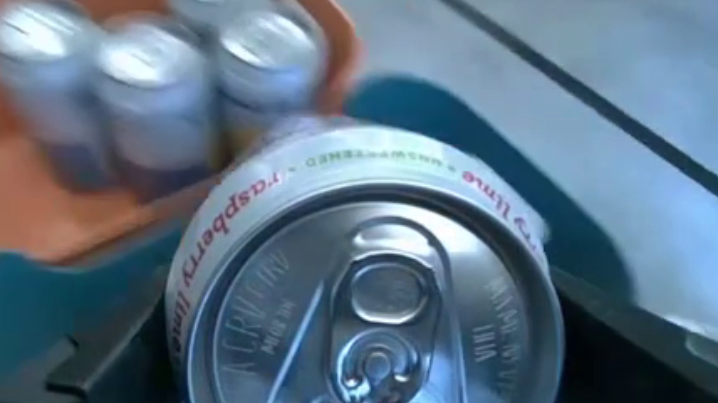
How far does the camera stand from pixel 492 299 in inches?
3.29

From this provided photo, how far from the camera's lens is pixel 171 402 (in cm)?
8.7

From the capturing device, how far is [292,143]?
3.38 inches

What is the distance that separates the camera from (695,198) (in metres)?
1.551

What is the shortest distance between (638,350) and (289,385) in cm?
4.9

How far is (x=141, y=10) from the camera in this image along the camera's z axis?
390 millimetres

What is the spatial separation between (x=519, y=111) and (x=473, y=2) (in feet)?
1.812

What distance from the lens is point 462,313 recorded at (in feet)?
0.272

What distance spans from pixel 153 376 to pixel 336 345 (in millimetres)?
28

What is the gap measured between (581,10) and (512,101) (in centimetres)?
59.0

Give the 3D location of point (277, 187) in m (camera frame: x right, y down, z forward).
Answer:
(-0.012, -0.002, 0.079)

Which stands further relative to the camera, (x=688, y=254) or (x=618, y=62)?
(x=618, y=62)

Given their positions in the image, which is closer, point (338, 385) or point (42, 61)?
point (338, 385)

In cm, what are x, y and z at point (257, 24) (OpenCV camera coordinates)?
(-6.1, -10.5, 32.3)

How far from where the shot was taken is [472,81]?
5.751ft

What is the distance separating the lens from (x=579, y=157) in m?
1.602

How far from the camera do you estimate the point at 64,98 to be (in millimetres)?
298

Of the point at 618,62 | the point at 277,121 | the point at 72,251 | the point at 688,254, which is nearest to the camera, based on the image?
the point at 72,251

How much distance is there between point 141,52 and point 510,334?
0.911ft

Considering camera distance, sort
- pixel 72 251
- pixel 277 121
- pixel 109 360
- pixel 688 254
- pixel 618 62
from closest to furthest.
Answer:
pixel 109 360 → pixel 72 251 → pixel 277 121 → pixel 688 254 → pixel 618 62

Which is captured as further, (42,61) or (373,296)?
(42,61)

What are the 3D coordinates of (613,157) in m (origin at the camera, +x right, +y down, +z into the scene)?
(0.716, -0.126, 1.613)

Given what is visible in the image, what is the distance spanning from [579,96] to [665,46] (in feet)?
1.479
